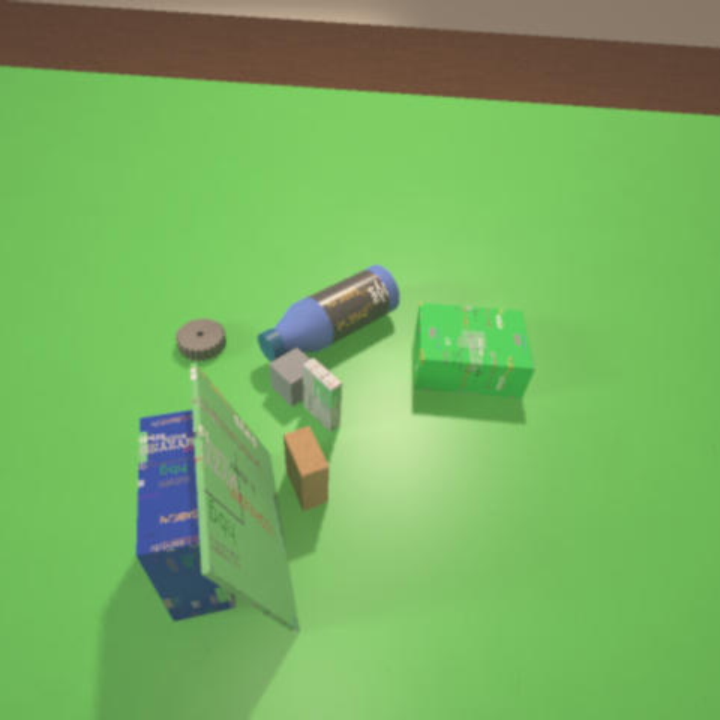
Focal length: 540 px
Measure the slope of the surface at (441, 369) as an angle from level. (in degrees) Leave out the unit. 90
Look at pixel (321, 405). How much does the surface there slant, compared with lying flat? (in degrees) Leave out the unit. 90
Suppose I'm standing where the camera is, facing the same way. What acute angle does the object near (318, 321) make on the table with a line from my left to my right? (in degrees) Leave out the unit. 40
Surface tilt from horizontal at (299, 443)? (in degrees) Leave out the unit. 1
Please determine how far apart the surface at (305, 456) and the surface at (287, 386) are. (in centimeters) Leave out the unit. 10.0
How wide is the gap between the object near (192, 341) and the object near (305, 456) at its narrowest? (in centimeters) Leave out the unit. 15.2
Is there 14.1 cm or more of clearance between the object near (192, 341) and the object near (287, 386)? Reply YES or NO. NO.
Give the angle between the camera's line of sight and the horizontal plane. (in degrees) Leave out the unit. 46
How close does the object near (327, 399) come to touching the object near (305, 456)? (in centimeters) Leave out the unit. 3.6
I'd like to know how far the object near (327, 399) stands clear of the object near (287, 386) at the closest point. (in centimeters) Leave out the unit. 0.7
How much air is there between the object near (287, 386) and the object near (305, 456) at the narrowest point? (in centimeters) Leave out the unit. 6.3
